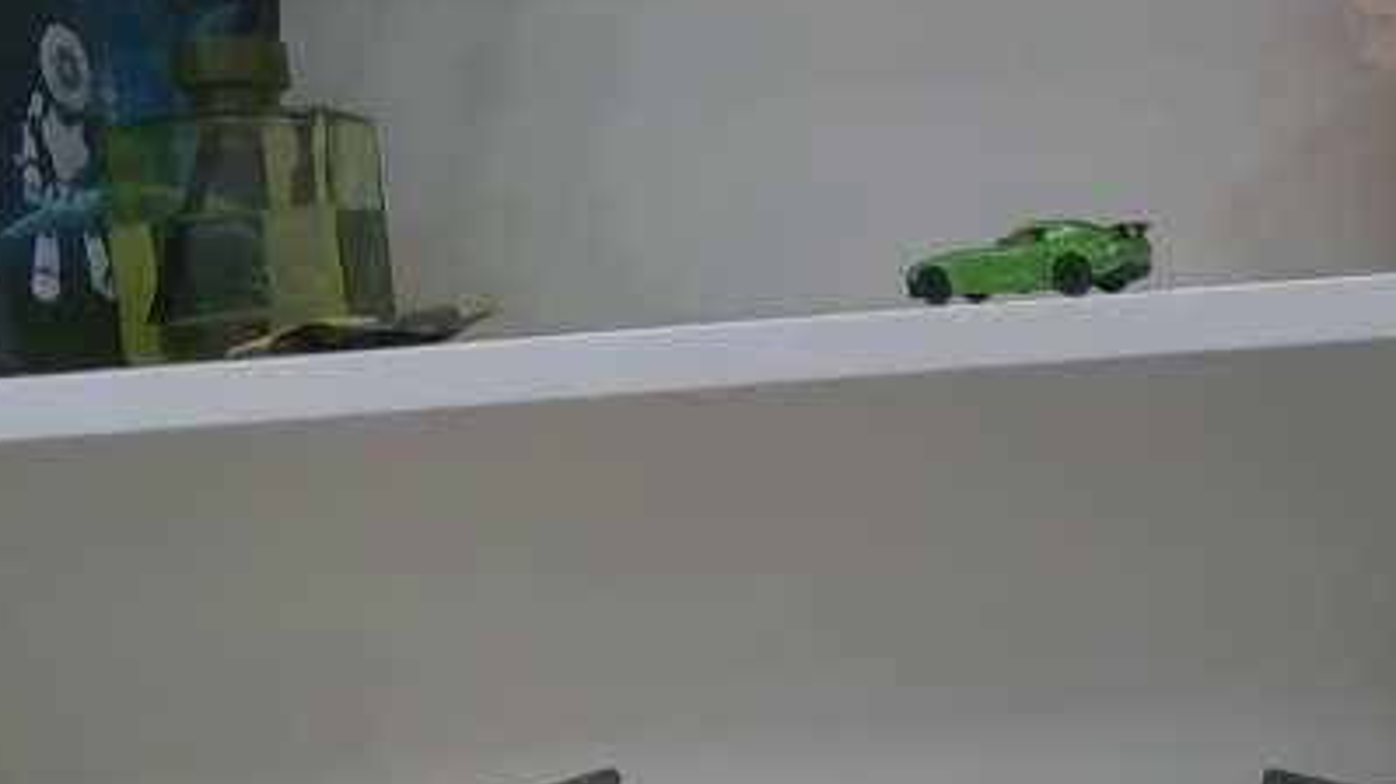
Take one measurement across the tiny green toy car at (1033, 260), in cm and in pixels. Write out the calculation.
Physical size ≈ 8.0 cm
Edge pixels: (910, 270), (1154, 252)
Apparent size = √((1154 − 910)² + (270 − 252)²) = 245 px
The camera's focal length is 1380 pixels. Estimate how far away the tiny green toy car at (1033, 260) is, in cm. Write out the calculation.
Depth = focal length × physical size / apparent size = 1380 × 8.0 / 245 = 45.1 cm
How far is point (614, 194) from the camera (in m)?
0.628
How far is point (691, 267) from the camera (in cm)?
63.0
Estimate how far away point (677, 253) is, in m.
0.630
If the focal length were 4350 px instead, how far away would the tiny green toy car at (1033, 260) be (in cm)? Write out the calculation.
Depth = focal length × physical size / apparent size = 4350 × 8.0 / 245 = 142.0 cm
